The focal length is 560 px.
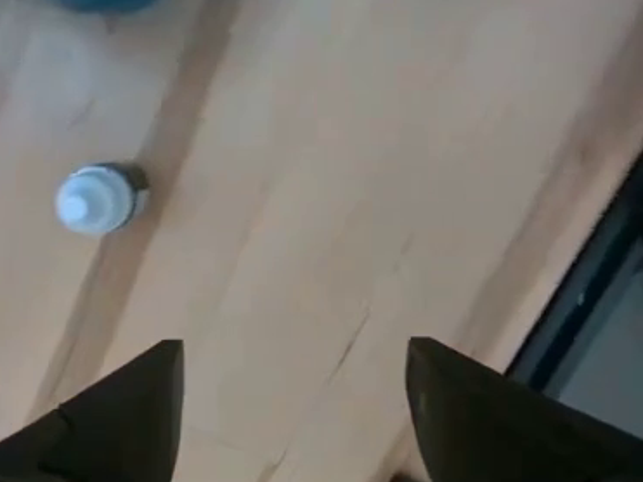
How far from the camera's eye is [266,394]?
0.193m

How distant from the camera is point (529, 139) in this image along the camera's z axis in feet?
0.613

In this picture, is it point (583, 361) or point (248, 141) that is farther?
point (583, 361)

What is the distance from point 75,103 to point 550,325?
0.172 metres

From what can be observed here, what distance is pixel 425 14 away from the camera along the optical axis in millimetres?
176

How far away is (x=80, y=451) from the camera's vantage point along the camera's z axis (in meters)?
0.060

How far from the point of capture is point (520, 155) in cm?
18.8

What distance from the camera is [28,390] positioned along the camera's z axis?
0.182 m

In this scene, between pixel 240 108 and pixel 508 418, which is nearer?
pixel 508 418

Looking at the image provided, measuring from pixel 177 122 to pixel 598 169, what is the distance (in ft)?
0.440

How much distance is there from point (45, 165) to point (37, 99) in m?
0.020

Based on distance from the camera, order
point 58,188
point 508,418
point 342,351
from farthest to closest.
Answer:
point 342,351
point 58,188
point 508,418

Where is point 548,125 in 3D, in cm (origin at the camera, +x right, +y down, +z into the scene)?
(7.0, -3.6, 18.7)

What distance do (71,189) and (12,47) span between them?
58 mm

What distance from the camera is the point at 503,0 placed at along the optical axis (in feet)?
0.583

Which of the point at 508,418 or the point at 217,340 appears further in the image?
the point at 217,340

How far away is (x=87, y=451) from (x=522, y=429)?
5.2 centimetres

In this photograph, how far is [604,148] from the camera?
0.190 m

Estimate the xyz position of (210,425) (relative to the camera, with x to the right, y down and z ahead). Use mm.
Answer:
(-39, 66, 193)

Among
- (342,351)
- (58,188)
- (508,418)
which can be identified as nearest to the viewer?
(508,418)

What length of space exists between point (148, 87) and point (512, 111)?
0.369ft

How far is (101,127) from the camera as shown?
0.169m

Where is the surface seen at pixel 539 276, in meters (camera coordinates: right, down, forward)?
(0.071, 0.012, 0.196)
